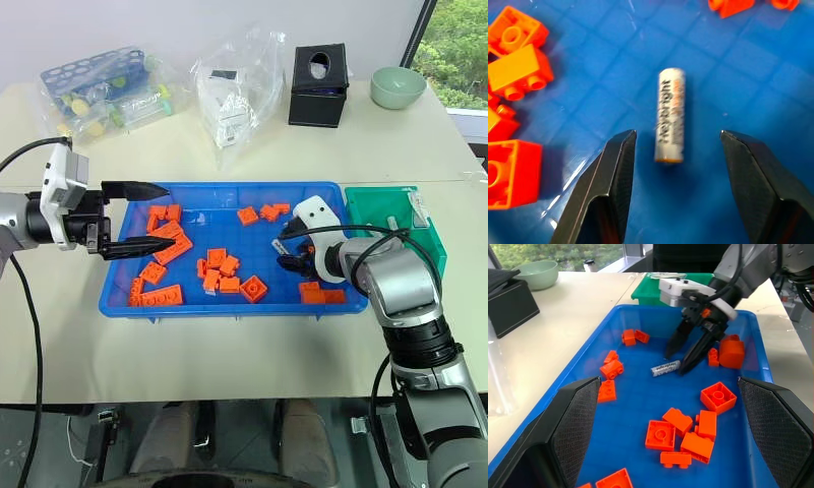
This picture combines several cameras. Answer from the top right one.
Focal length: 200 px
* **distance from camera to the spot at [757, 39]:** 128 mm
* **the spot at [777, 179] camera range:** 61 mm
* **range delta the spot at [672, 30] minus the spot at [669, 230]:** 42 mm
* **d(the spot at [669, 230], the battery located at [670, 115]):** 57 mm
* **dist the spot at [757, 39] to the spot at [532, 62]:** 144 mm
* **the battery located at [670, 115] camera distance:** 107 mm
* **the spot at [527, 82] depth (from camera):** 127 mm
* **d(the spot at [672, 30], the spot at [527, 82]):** 102 mm
